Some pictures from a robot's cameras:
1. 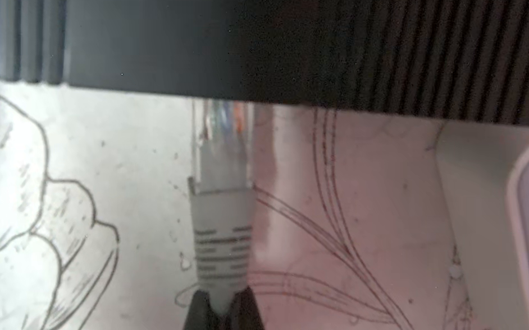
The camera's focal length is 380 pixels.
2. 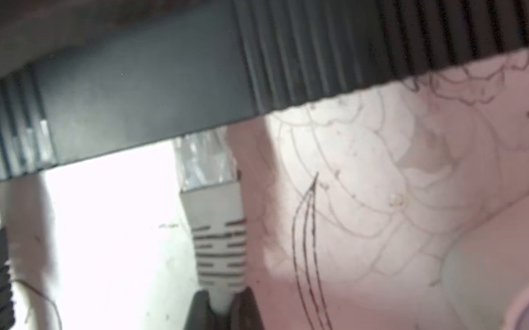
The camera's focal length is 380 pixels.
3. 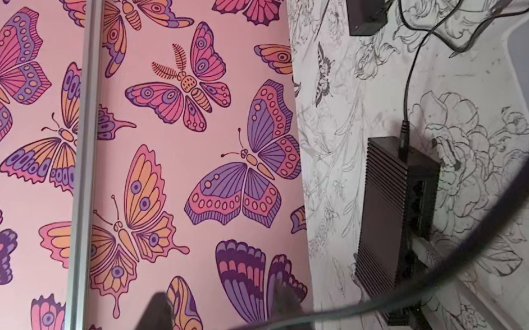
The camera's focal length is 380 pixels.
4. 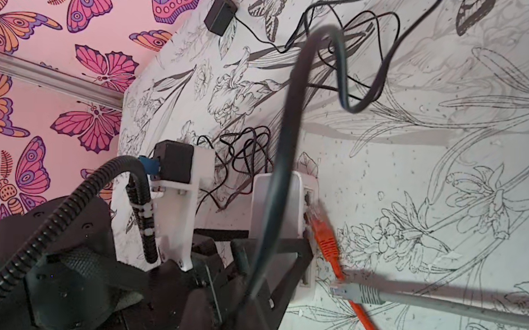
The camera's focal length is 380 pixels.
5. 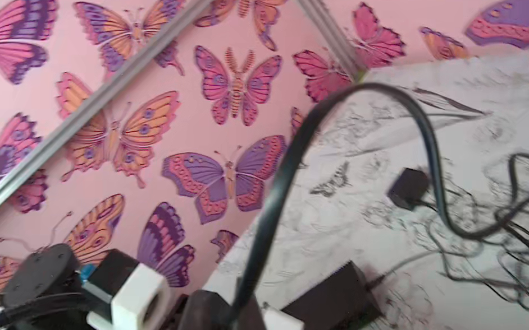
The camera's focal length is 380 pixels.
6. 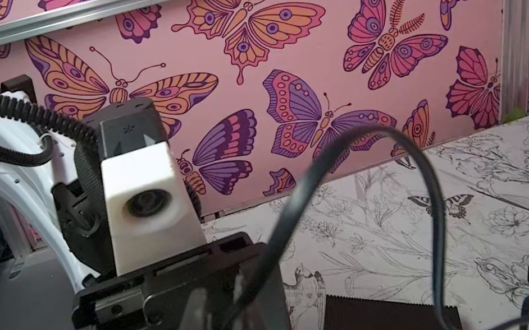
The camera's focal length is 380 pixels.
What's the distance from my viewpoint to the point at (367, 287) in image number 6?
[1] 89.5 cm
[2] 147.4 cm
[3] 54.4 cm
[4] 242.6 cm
3
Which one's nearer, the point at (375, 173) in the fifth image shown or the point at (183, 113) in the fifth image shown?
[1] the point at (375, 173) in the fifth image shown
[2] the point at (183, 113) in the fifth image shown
1
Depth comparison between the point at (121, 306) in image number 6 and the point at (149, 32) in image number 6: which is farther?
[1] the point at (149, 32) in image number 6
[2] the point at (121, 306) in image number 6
1
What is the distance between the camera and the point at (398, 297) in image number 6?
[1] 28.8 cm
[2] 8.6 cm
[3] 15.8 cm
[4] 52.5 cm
4
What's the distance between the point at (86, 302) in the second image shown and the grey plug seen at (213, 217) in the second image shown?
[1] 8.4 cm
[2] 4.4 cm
2
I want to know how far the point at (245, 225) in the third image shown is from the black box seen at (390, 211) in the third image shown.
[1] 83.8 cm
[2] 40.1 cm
2
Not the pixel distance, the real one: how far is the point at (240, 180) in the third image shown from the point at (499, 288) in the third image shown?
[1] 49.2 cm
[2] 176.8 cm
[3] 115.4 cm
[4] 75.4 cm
1
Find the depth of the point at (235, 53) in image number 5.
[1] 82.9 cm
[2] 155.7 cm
1
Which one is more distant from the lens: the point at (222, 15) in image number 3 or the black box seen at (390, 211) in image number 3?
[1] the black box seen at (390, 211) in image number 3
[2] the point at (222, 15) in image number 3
2
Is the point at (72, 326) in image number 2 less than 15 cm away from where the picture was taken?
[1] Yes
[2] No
1
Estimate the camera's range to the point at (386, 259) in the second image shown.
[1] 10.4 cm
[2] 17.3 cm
1
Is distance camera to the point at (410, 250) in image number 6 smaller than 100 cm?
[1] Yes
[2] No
1
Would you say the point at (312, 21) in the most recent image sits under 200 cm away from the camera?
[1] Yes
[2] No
1
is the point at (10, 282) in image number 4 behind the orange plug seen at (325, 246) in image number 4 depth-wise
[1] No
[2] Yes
1
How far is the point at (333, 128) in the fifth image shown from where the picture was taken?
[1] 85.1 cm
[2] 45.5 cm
1
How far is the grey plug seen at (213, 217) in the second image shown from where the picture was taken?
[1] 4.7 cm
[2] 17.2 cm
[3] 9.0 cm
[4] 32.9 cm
3
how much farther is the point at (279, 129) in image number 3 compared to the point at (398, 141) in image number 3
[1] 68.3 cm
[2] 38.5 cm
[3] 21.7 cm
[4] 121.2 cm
2
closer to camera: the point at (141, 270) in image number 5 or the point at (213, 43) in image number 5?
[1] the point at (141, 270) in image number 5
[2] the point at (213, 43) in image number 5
1
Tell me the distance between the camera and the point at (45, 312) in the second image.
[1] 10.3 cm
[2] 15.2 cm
1
